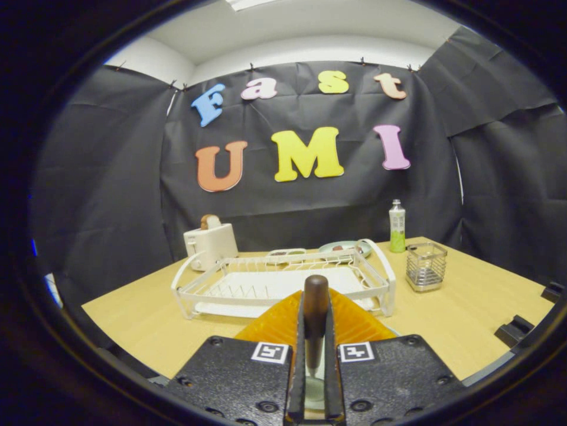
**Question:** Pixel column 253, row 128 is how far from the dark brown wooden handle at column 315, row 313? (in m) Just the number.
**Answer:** 1.036

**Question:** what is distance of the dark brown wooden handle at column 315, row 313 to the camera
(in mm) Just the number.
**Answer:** 99

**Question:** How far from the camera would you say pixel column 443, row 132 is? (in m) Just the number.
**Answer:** 0.747

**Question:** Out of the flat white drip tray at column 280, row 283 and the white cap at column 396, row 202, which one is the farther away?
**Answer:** white cap

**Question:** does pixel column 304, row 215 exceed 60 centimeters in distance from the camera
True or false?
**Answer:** True

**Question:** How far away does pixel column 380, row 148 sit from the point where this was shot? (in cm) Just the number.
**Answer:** 84.0

